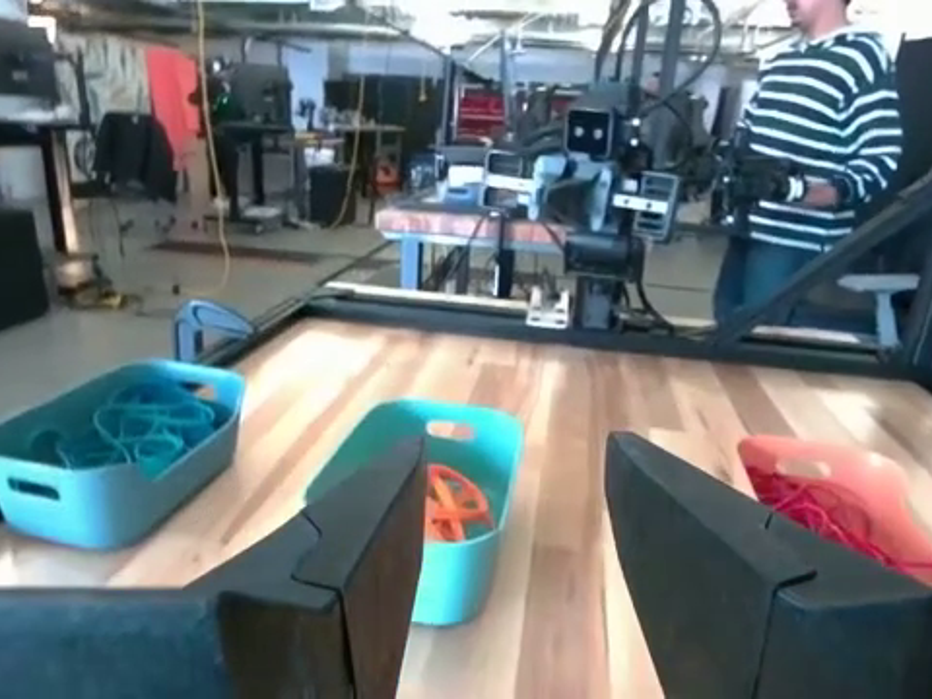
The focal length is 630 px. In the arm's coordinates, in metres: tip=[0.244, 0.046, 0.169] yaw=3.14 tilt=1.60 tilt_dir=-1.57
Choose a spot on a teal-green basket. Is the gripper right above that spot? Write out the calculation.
Teal-green basket: pixel (482, 447)
Where the gripper would land: below the image
Gap right in the image ≈ 0.005 m
Gap up in the image ≈ 0.291 m
Image right, in the arm's axes = (cos(yaw), sin(yaw)) = (cos(3.14), sin(3.14)) = (-1.000, 0.002)
Image up, in the arm's axes = (-sin(yaw), cos(yaw)) = (-0.002, -1.000)
Move = gap right × image right + gap up × image up = 0.005 × (-1.000, 0.002) + 0.291 × (-0.002, -1.000) = (-0.006, -0.291) m
Goal = tip + move = (0.244, 0.046) + (-0.006, -0.291) = (0.238, -0.245) m
Length of the move = √((-0.006)² + (-0.291)²) = 0.291 m
Lined up (within 0.02 m)? 0.291 ≥ 0.02, so no
